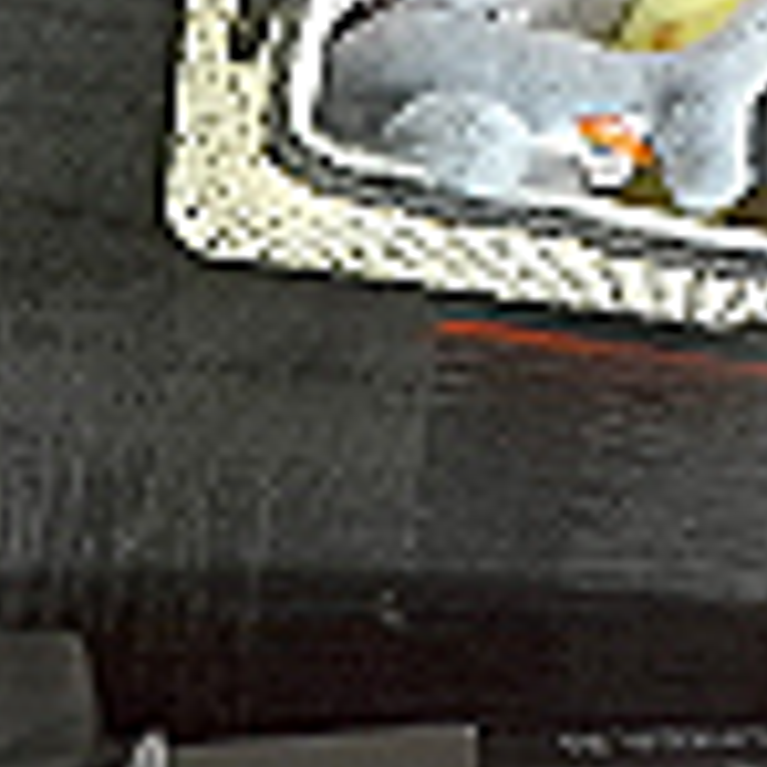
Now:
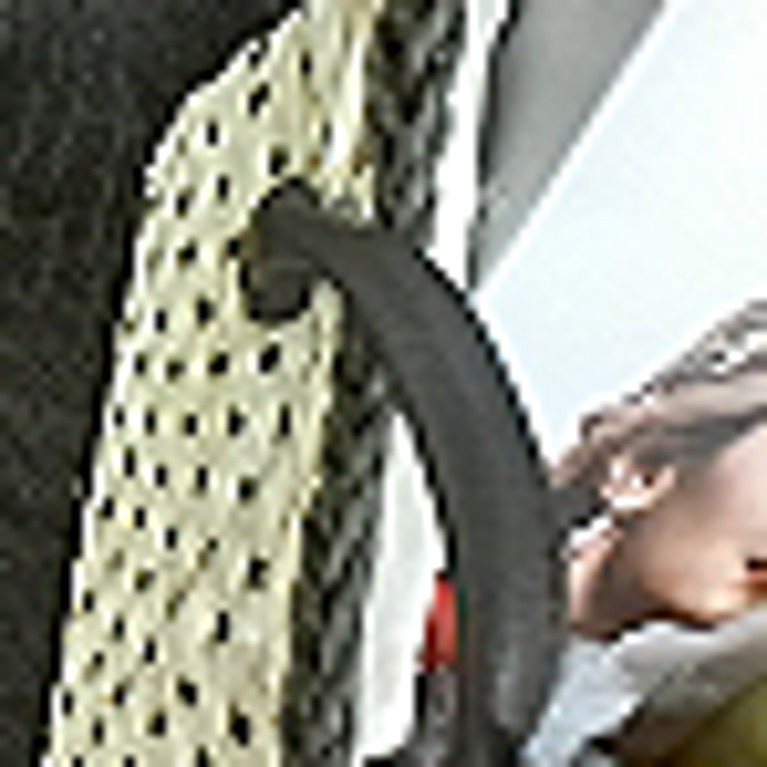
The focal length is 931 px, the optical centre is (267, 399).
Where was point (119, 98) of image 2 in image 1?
out of view
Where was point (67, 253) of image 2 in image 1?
out of view
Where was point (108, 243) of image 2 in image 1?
out of view
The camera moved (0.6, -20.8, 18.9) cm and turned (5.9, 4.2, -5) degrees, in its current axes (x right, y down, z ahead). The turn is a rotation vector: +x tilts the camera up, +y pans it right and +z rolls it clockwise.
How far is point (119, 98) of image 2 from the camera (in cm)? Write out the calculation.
Same point in image 1: out of view, so can't triangulate
Depth ≈ 30.3 cm
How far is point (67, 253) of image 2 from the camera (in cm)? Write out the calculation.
Same point in image 1: out of view, so can't triangulate
Depth ≈ 29.8 cm
